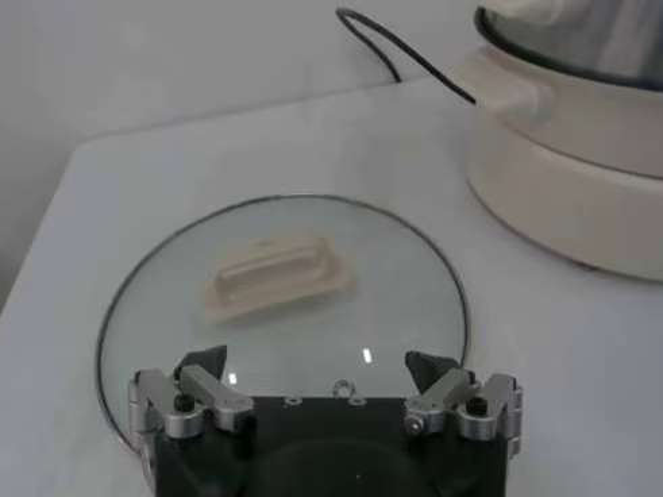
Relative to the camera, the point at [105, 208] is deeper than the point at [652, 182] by 0.166 m.
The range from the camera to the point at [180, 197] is 0.471 m.
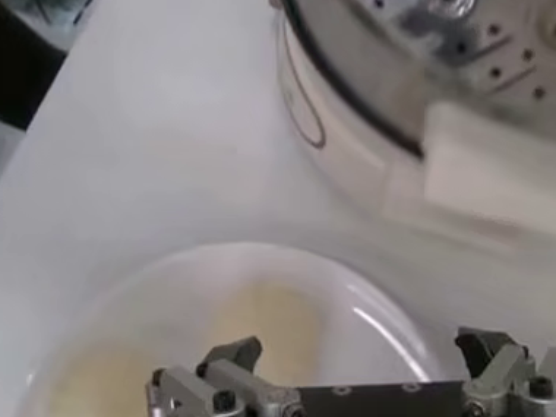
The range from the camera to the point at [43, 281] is 0.374 m.
